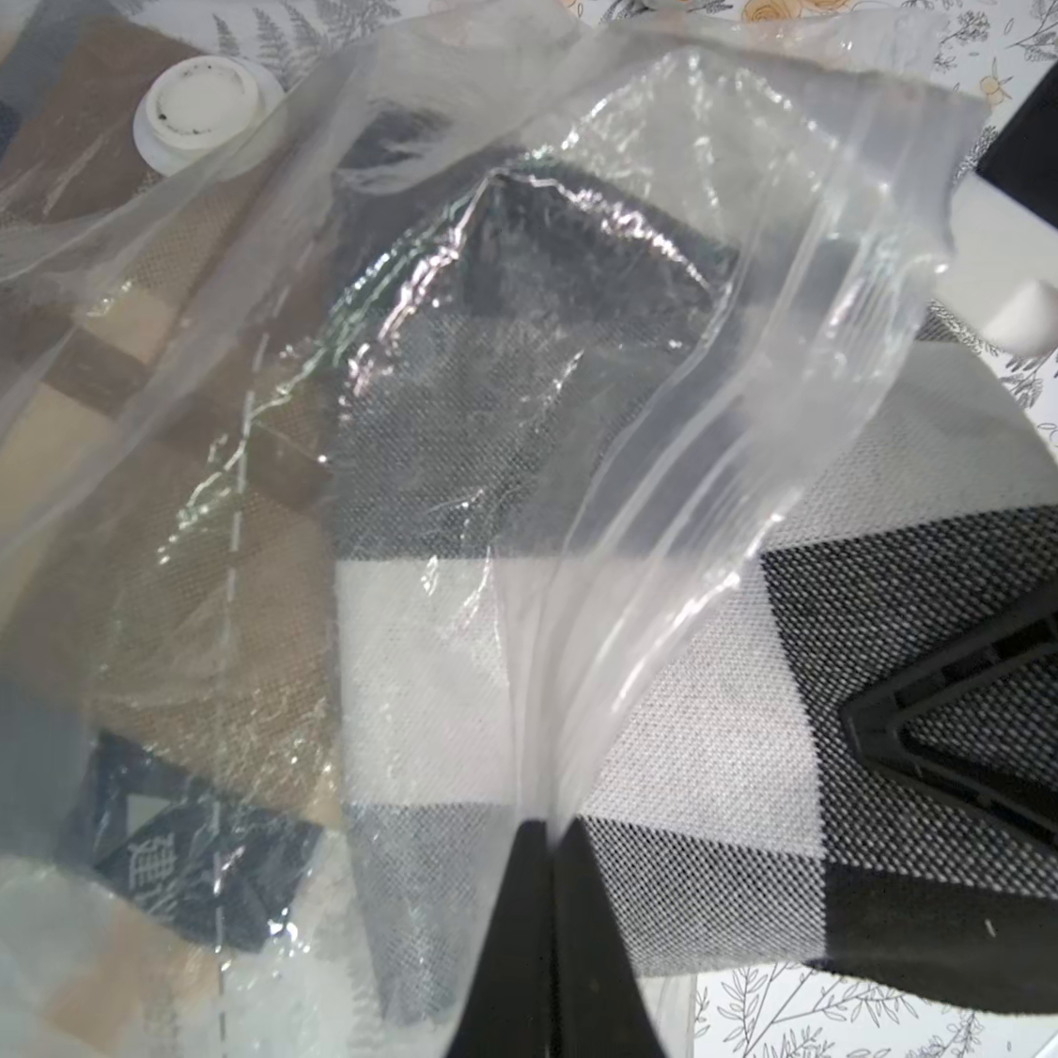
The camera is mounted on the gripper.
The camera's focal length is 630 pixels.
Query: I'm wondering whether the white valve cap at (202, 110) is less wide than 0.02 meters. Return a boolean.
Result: false
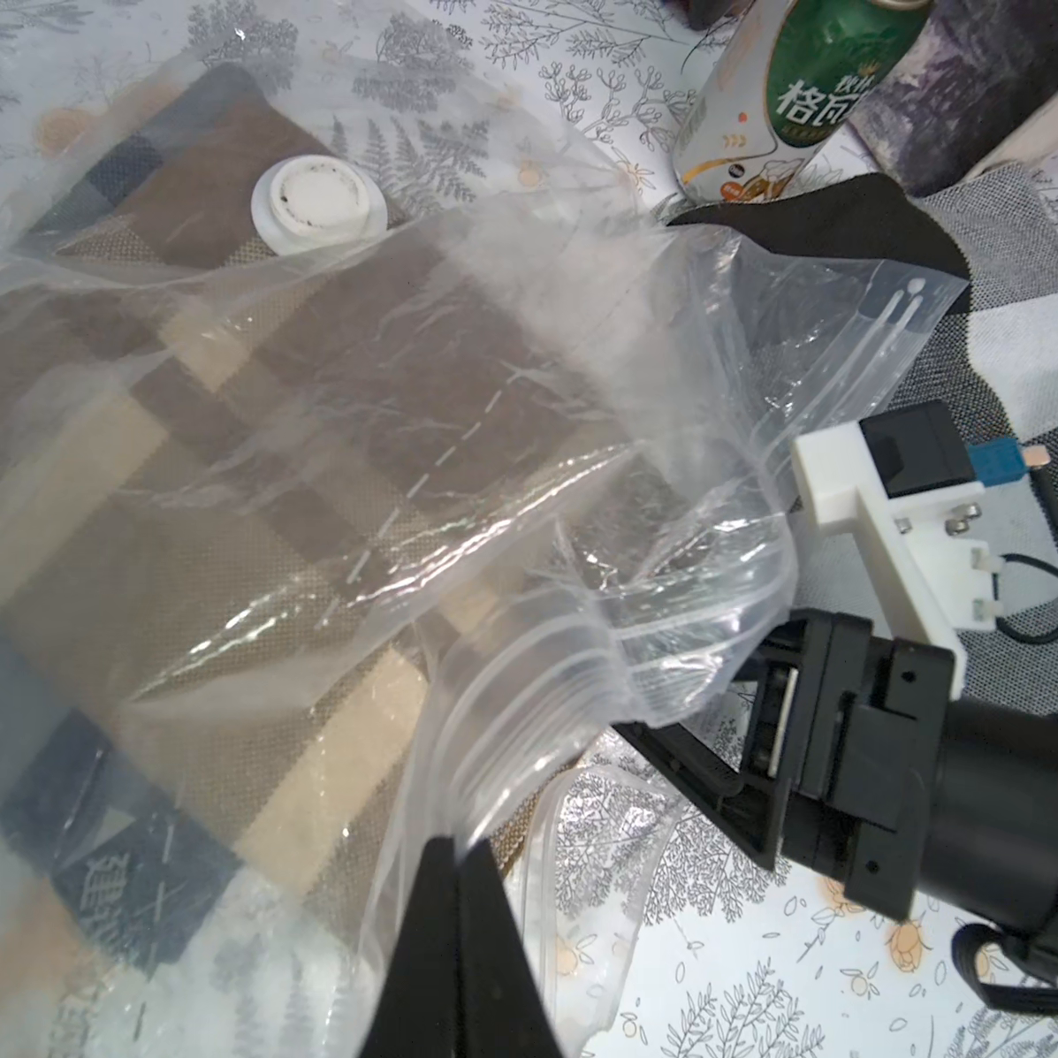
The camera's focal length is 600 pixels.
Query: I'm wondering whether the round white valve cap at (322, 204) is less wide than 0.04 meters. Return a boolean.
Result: false
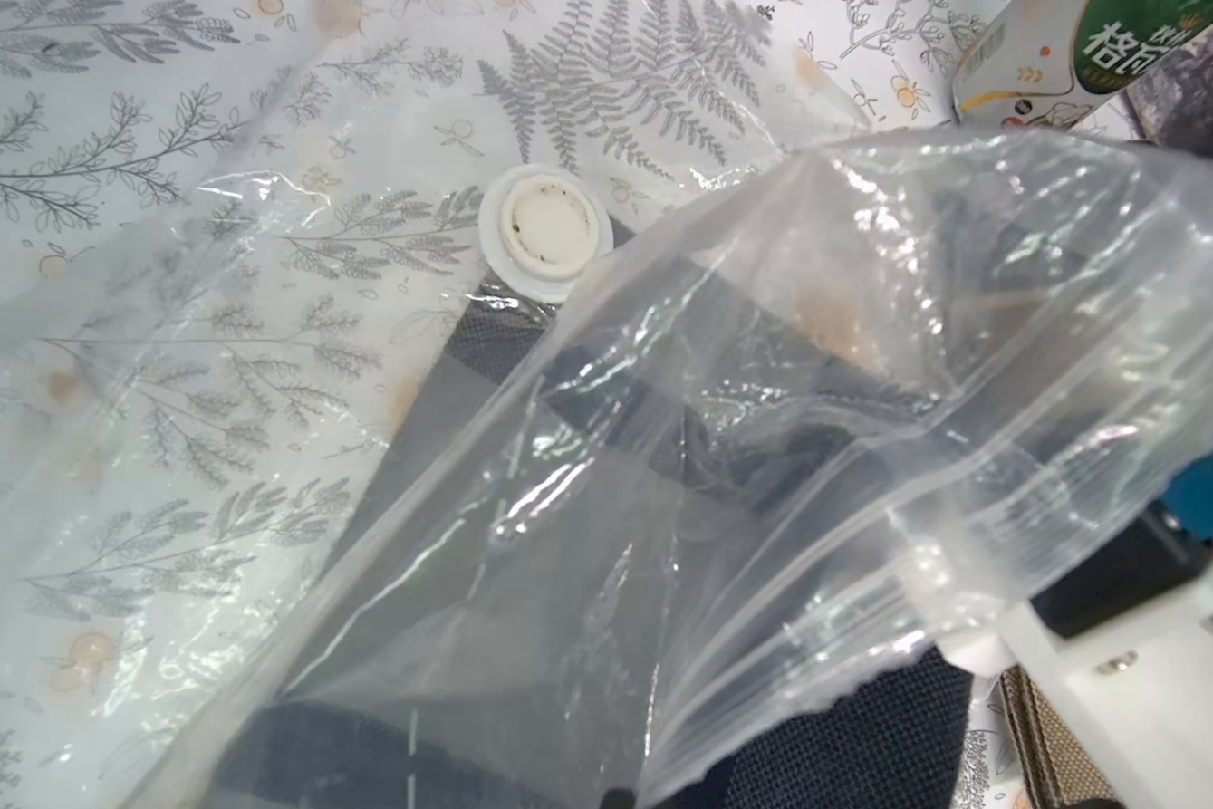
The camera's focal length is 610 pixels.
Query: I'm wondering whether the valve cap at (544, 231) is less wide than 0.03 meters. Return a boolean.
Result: false
